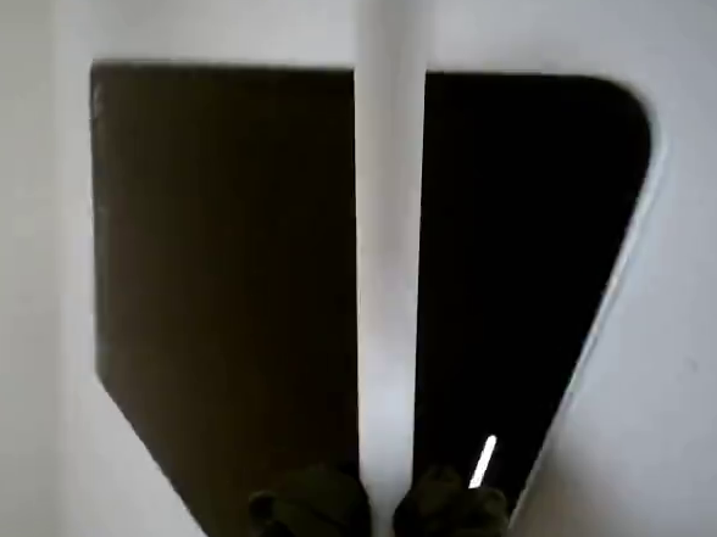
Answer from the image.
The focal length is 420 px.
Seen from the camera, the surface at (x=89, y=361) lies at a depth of 0.316 m.
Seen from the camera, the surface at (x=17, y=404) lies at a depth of 0.385 m.
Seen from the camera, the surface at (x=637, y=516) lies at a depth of 0.073 m.
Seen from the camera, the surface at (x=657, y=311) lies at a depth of 0.070 m.
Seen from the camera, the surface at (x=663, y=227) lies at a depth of 0.069 m.
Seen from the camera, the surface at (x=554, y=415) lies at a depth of 0.079 m.
